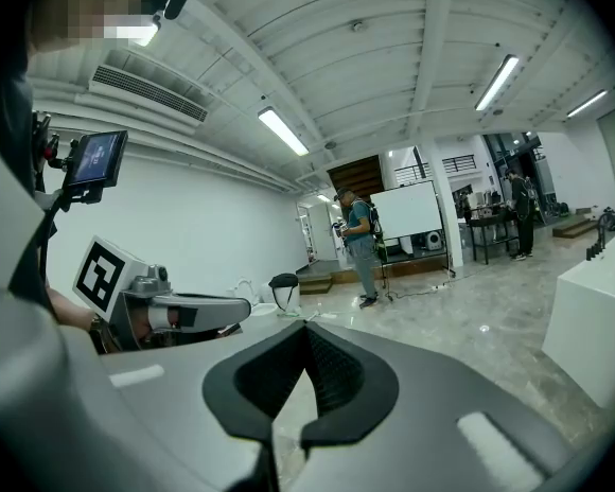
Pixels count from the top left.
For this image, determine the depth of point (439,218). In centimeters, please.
228.2 cm

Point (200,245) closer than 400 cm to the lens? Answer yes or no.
yes

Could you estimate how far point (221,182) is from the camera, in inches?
92.3 in

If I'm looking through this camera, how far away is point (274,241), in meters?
3.439 m

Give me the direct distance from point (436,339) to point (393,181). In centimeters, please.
299.1 cm

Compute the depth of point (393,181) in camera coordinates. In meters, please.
3.007 m

